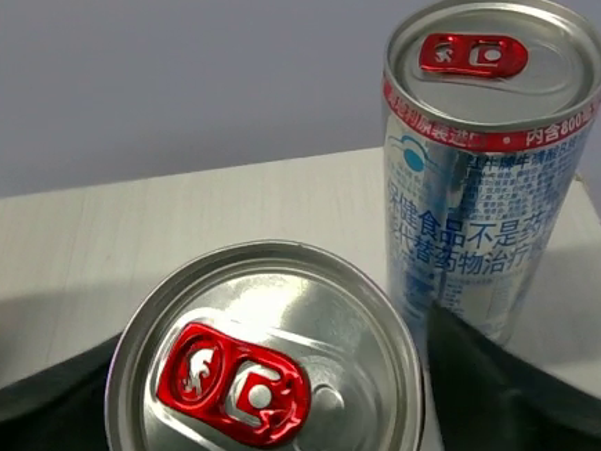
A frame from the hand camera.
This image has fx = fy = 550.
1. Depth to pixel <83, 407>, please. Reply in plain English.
Estimated at 3.4 inches.
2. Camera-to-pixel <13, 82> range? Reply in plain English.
Pixel <13, 82> sits about 14.6 inches away.
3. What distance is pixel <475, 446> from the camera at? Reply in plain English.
3.6 inches, roughly.
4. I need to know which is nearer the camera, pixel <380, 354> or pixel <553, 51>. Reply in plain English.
Pixel <380, 354> is in front.
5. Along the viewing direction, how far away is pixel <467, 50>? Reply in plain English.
5.1 inches from the camera.
